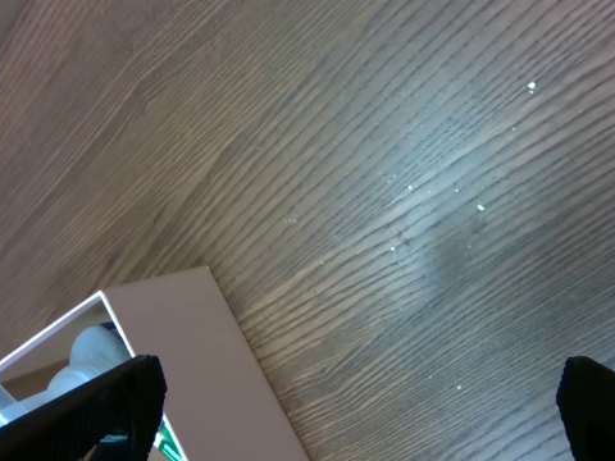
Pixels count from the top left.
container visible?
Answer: Yes.
